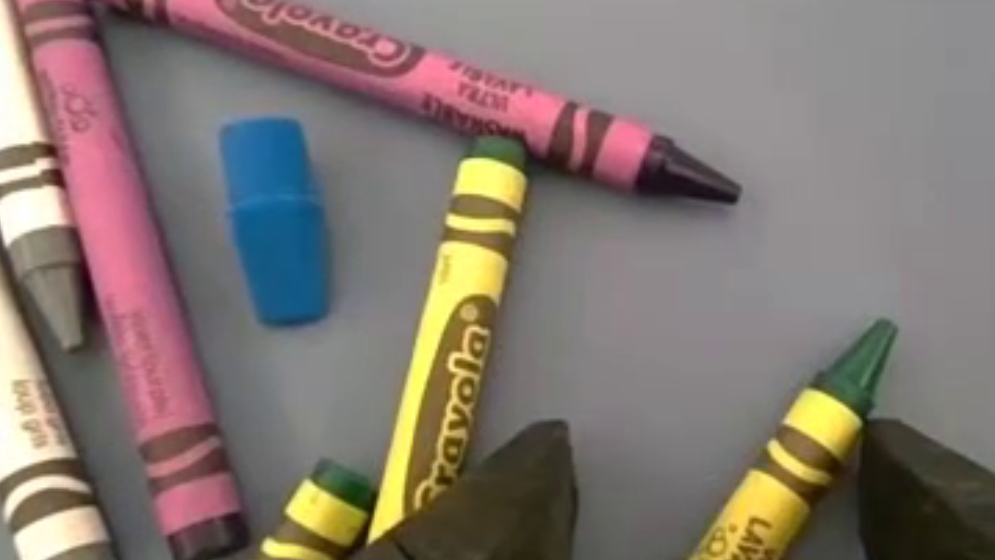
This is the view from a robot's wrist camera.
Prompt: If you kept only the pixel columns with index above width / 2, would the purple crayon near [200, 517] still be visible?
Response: No.

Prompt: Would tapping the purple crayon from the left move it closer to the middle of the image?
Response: Yes.

